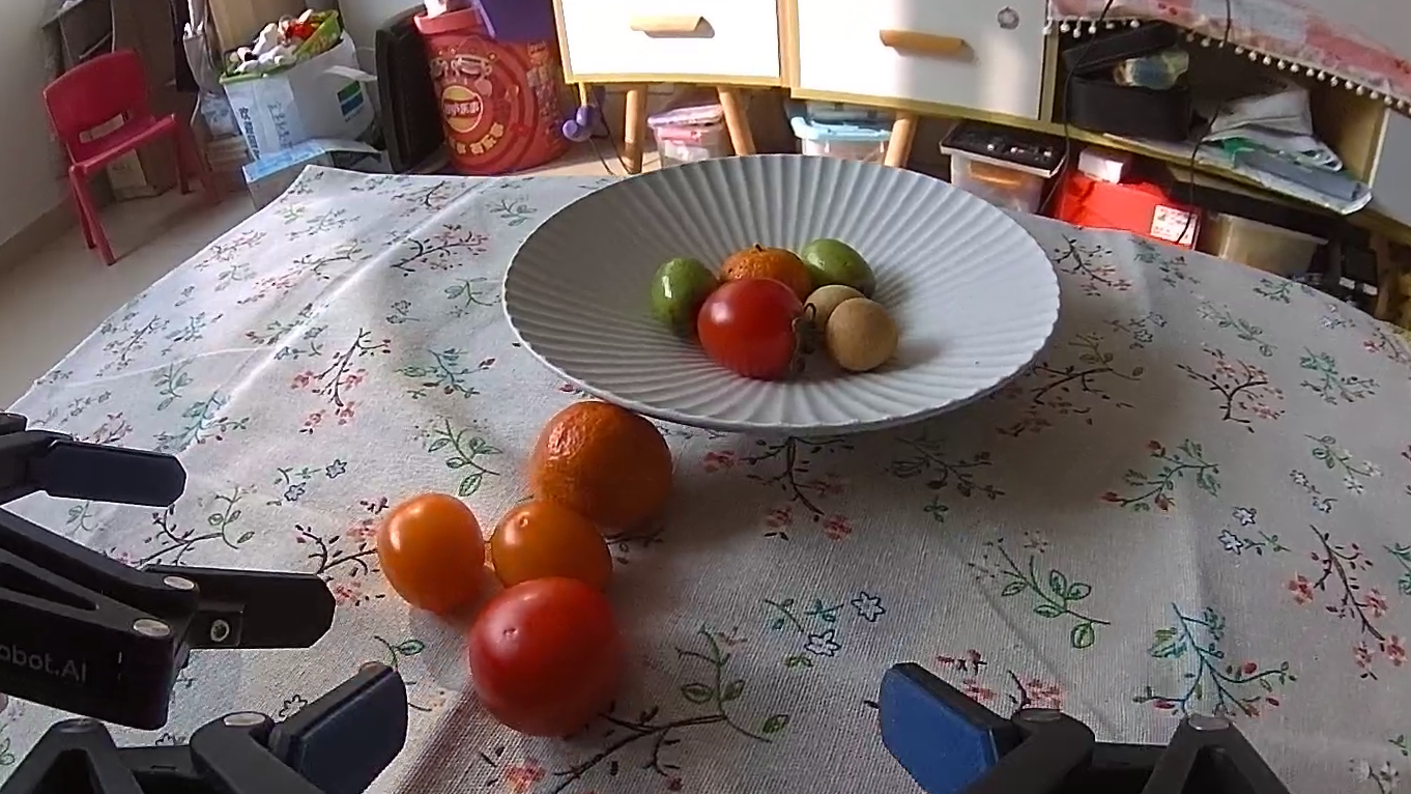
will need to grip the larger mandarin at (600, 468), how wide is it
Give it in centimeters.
About 4.1 cm, judging by the image.
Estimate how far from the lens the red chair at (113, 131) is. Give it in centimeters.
Somewhere near 152.1 cm.
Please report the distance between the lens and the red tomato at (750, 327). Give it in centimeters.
Somewhere near 25.5 cm.
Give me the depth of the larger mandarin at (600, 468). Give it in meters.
0.214 m or so.
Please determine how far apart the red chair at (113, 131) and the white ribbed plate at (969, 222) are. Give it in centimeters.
Somewhere around 214.0 cm.
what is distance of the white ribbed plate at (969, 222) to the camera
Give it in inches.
11.4 in.
